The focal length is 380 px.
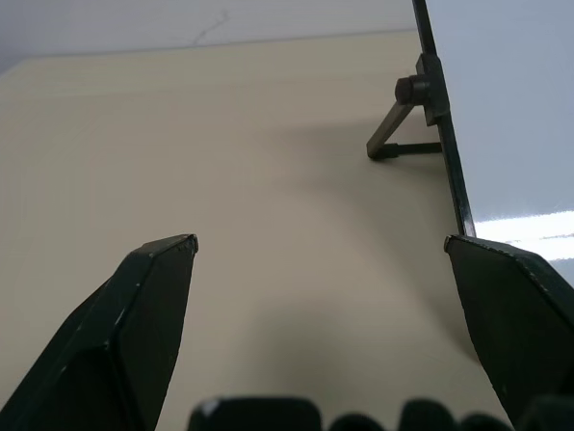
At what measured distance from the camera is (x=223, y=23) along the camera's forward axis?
21.04 inches

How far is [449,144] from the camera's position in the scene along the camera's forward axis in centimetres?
16.3

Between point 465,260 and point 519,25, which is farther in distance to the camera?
point 519,25

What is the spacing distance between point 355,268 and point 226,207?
0.294 ft

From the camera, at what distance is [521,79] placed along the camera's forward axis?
168mm

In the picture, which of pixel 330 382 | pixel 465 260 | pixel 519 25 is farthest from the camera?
pixel 519 25

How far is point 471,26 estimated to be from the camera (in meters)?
0.176

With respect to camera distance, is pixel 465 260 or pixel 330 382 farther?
pixel 330 382

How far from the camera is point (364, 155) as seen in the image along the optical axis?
0.878 feet

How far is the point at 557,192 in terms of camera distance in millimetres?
153

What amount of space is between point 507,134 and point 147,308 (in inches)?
6.31

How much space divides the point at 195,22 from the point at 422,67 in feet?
1.493

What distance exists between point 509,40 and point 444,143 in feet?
0.204

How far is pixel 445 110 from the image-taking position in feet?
0.534

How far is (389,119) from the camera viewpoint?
0.205m

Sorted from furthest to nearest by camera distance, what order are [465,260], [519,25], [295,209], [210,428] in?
[295,209] → [519,25] → [465,260] → [210,428]

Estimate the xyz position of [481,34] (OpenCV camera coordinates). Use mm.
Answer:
(91, -85, 175)

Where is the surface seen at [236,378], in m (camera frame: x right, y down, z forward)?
(-0.019, 0.061, 0.141)

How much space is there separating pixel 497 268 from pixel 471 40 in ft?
0.458

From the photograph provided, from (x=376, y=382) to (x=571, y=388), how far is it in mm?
89

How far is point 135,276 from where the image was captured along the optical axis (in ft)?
0.230

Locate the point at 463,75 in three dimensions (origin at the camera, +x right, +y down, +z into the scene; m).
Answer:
(0.080, -0.064, 0.171)
